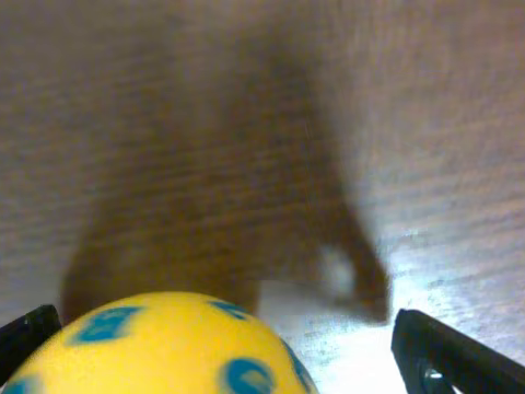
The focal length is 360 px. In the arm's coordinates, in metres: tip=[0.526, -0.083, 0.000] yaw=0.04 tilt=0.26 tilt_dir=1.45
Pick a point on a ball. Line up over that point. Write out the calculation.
Ball: pixel (163, 343)
Going straight down, the gripper lands at: (230, 311)
Gap right in the picture: about -0.012 m
Gap up in the picture: about 0.017 m (measured in the arm's xy plane; from this camera angle, the point appears below the landing spot)
Picture right, in the arm's axes = (cos(yaw), sin(yaw)) = (cos(0.04), sin(0.04)) = (0.999, 0.040)
Picture up, in the arm's axes = (-sin(yaw), cos(yaw)) = (-0.040, 0.999)
Move = gap right * picture right + gap up * picture up = -0.012 * (0.999, 0.040) + 0.017 * (-0.040, 0.999) = (-0.013, 0.017) m
Target = tip + move = (0.526, -0.083) + (-0.013, 0.017) = (0.513, -0.066) m
Distance to move = sqrt((-0.013)^2 + 0.017^2) = 0.021 m
Lined up to begin with (within 0.02 m)? 0.021 >= 0.02, so no
